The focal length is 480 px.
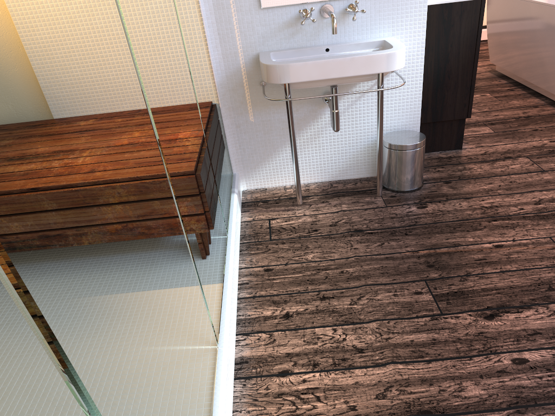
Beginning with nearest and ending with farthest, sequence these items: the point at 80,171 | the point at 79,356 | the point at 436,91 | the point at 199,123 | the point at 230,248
1. the point at 79,356
2. the point at 80,171
3. the point at 199,123
4. the point at 230,248
5. the point at 436,91

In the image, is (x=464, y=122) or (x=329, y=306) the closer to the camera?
(x=329, y=306)

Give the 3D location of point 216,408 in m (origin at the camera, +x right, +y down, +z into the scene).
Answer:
(-0.17, 0.51, 1.35)

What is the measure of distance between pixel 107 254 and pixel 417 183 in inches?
82.7

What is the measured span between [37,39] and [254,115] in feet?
6.51

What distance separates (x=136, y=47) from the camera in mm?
1029

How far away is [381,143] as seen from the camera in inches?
90.7

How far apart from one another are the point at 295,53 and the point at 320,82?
0.26 metres

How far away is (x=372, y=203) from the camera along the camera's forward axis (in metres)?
2.50

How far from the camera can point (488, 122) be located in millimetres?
3322

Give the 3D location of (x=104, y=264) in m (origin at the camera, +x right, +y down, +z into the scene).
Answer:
(-0.25, 0.05, 0.70)

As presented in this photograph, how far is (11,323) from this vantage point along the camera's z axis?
456 mm

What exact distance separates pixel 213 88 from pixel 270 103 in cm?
33

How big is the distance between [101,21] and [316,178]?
6.58 feet

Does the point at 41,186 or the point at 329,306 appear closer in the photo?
the point at 41,186

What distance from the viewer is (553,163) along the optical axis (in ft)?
8.79

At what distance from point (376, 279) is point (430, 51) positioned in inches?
55.8

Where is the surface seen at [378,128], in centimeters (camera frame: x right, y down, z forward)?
(48, -46, 226)

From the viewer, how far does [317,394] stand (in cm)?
151

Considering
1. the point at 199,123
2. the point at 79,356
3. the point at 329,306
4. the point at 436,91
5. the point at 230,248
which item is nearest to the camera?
the point at 79,356

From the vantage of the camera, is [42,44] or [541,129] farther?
[541,129]

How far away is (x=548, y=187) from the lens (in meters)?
2.45

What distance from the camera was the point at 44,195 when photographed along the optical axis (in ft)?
1.80
